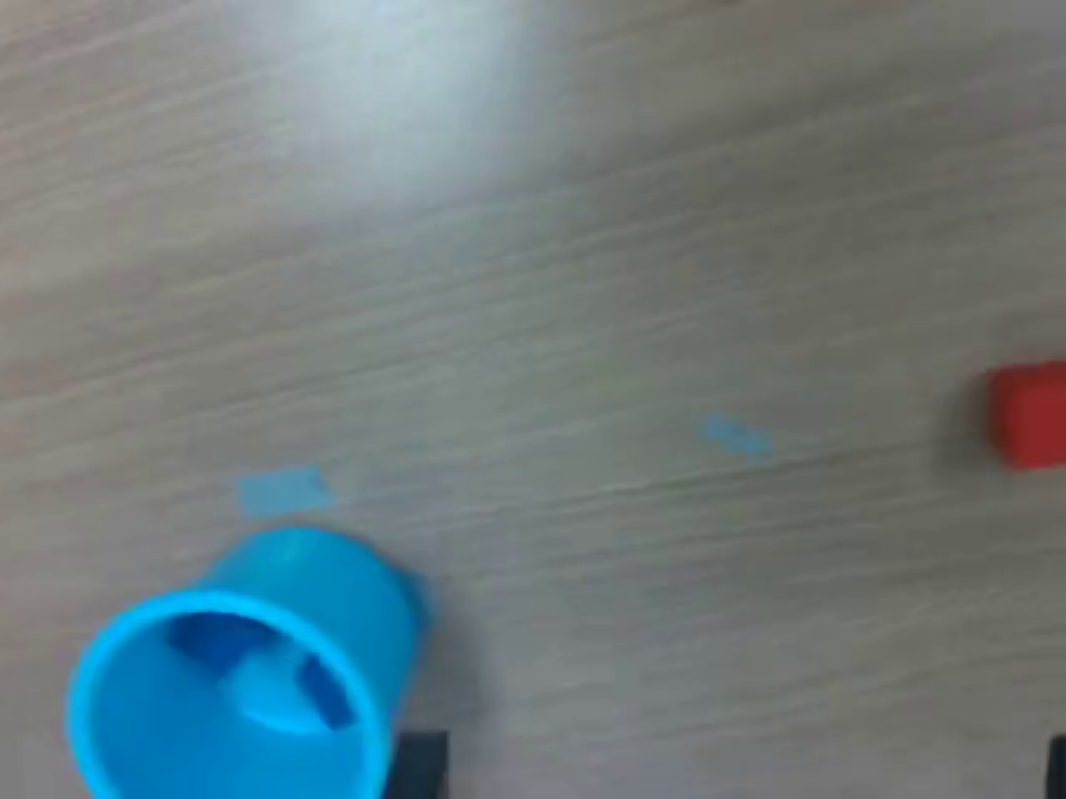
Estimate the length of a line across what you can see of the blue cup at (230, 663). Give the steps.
True span ≈ 10.2 cm
Edges: (80, 663), (413, 663)
Span in pixels = 413 − 80 = 333 px
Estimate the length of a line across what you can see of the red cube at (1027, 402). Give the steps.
True span ≈ 3.3 cm
Edges: (1027, 365), (1027, 470)
Span in pixels = 470 − 365 = 105 px
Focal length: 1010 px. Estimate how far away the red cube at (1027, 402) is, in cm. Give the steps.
Distance from the camera = focal length × true span ÷ span in pixels = 1010 × 3.3 ÷ 105 = 31.7 cm
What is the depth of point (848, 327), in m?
0.322
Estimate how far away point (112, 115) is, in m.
0.330
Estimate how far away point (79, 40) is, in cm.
32.4
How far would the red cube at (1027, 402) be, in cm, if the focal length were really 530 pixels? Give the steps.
Distance from the camera = focal length × true span ÷ span in pixels = 530 × 3.3 ÷ 105 = 16.7 cm
